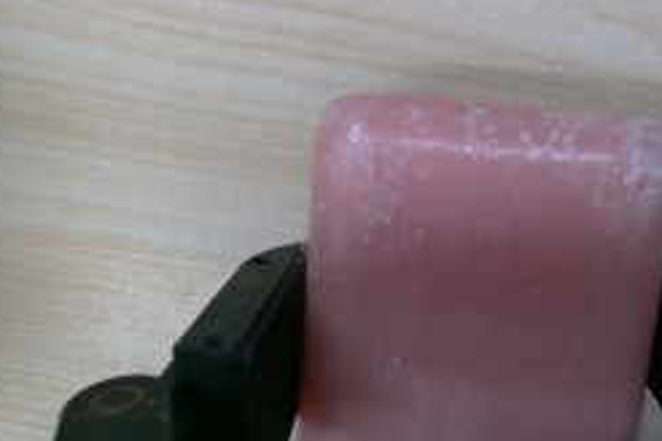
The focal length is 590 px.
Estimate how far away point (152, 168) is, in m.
0.117
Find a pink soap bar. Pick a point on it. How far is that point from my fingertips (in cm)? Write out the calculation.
Where the fingertips would meet: pixel (467, 283), depth ≈ 11.2 cm
Pink soap bar: pixel (491, 205), depth ≈ 7.1 cm
Ahead = object depth - fingertip depth = 7.1 - 11.2 = -4.1 cm
Right of the fingertips ≈ 0.0 cm
Down from the fingertips ≈ -1.2 cm
Straight-line distance = √(ahead² + right² + down²) = √((-4.1)² + 0.0² + (-1.2)²) = 4.3 cm
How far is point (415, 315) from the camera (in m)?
0.074
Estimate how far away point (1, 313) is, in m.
0.125
